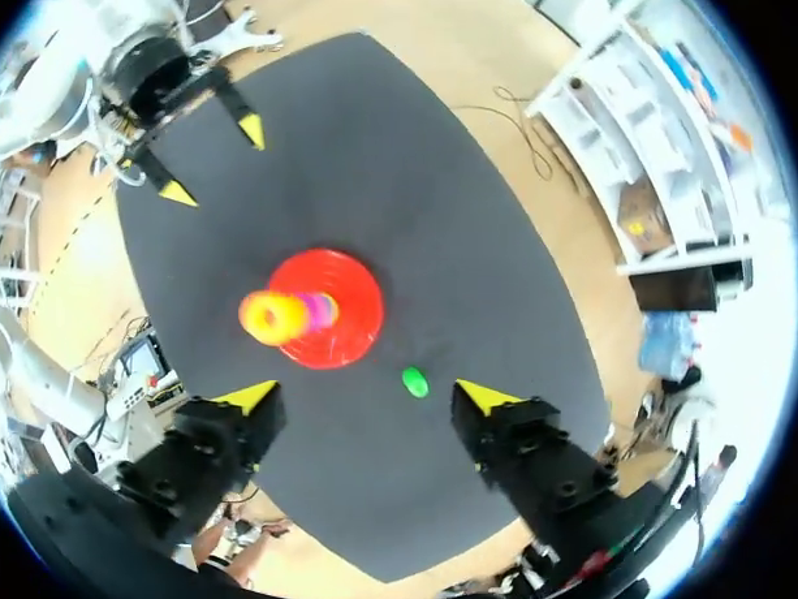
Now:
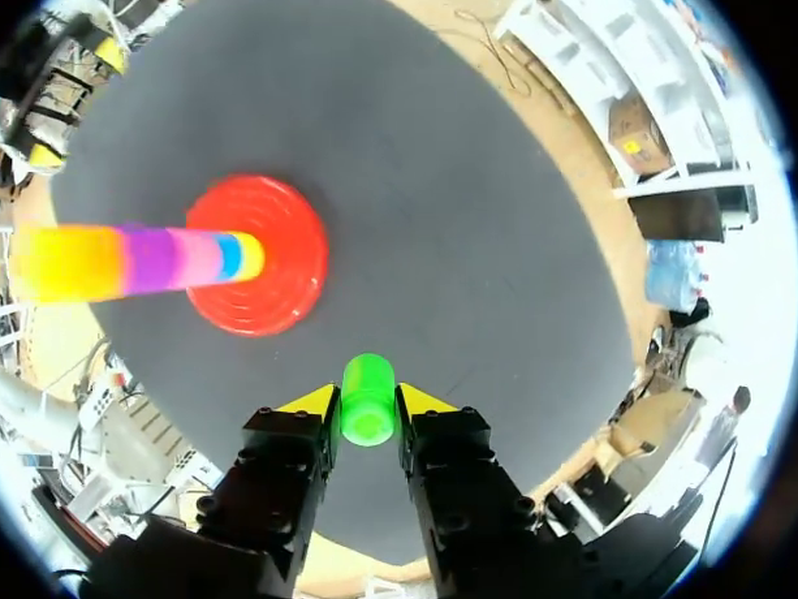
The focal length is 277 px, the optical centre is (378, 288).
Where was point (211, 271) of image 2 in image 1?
[314, 321]
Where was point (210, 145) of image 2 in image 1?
[295, 207]
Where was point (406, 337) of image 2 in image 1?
[426, 385]
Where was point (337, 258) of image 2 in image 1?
[387, 321]
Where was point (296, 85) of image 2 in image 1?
[372, 175]
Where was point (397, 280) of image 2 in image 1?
[427, 343]
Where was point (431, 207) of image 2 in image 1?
[459, 293]
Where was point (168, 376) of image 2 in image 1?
[216, 387]
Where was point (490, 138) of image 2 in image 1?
[509, 243]
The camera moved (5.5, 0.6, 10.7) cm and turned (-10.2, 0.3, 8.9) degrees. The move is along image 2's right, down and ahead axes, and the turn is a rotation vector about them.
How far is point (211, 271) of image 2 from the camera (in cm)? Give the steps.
In image 1: (314, 321)
Lens distortion: too large to triangulate
Estimated depth ≈ 17.1 cm
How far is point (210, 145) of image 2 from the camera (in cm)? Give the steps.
In image 1: (295, 207)
Lens distortion: too large to triangulate
Estimated depth ≈ 25.6 cm
